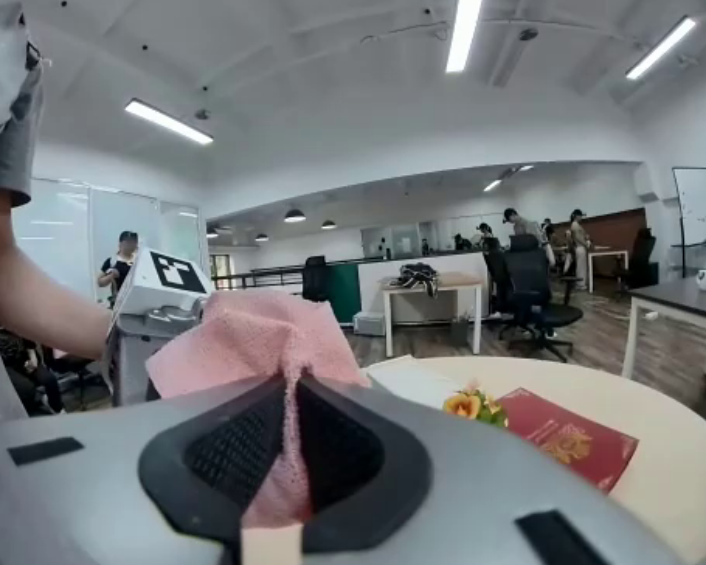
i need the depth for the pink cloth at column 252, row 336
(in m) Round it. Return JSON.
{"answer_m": 0.1}
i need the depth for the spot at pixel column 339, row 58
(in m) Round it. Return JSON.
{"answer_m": 2.4}
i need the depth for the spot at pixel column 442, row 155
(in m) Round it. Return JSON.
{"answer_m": 3.1}
